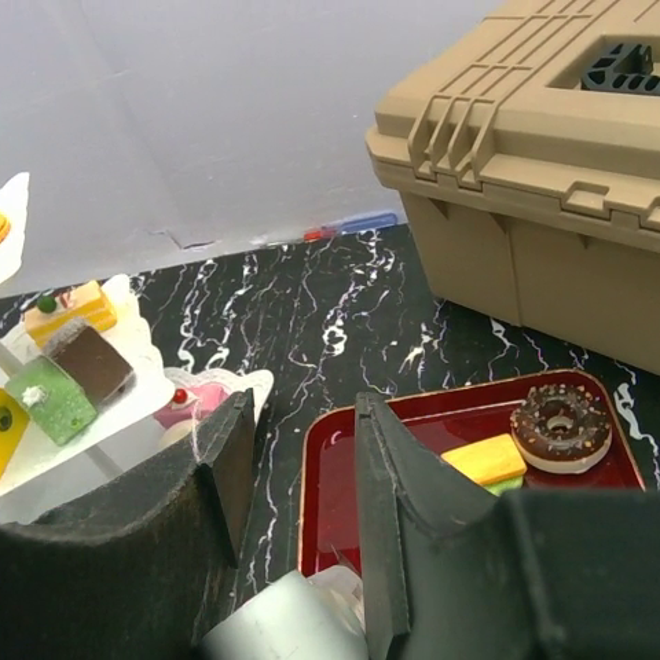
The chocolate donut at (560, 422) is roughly 6.6 cm across.
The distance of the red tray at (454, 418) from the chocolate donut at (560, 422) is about 8.7 cm.
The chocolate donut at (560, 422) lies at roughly 43.5 cm from the camera.
